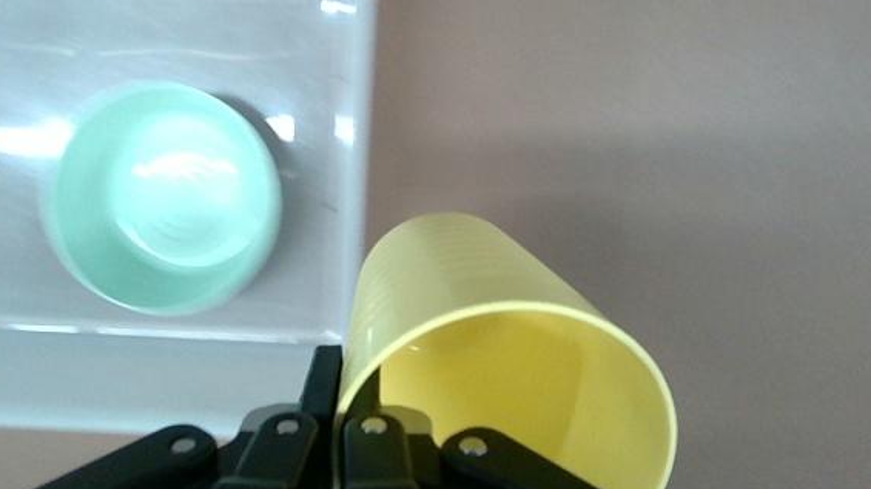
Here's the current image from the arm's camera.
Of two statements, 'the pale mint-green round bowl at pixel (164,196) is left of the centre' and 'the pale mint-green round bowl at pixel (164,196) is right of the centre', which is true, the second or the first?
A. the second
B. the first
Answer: B
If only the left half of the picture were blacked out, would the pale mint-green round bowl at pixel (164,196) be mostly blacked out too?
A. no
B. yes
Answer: B
